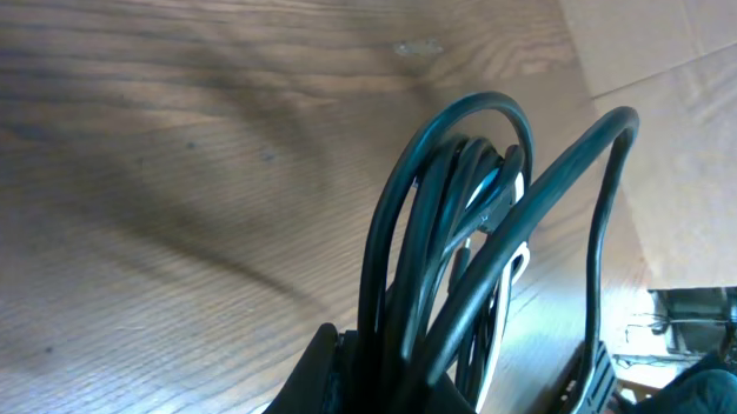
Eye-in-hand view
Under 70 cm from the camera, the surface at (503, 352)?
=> Yes
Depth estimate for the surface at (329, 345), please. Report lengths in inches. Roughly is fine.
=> 3 in
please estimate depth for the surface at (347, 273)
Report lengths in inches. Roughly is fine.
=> 12 in
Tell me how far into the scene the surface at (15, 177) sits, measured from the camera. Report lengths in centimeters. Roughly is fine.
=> 18 cm
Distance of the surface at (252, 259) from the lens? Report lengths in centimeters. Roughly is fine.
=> 25 cm
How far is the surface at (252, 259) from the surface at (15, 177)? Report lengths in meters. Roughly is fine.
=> 0.12 m
